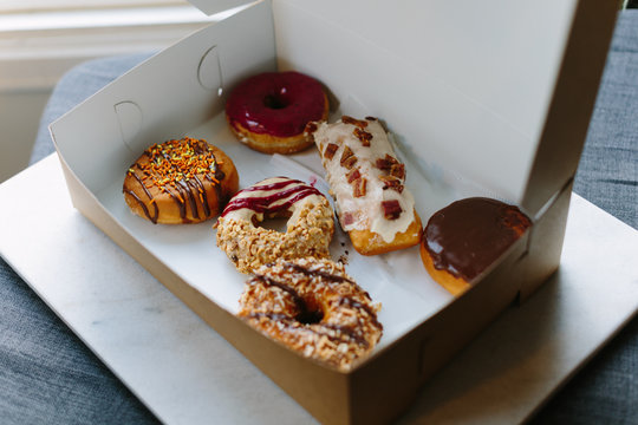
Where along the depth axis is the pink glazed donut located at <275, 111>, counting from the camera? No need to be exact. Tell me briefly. From the lens, the pink glazed donut located at <275, 111> is about 92 cm away.
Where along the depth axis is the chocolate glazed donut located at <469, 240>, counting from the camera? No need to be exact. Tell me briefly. From the lens, the chocolate glazed donut located at <469, 240> is about 79 cm away.
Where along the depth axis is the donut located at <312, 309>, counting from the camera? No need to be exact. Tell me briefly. From the lens, the donut located at <312, 309> is about 77 cm away.
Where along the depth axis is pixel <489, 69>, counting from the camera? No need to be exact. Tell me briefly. From the lens, pixel <489, 69> is about 75 cm away.
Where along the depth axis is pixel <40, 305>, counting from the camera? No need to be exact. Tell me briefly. From the lens, pixel <40, 305> is about 81 cm away.
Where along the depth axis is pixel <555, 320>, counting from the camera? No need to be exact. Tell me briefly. From the lens, pixel <555, 320> is about 77 cm away.
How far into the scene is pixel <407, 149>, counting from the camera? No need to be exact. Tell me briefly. Pixel <407, 149> is at a depth of 88 cm.
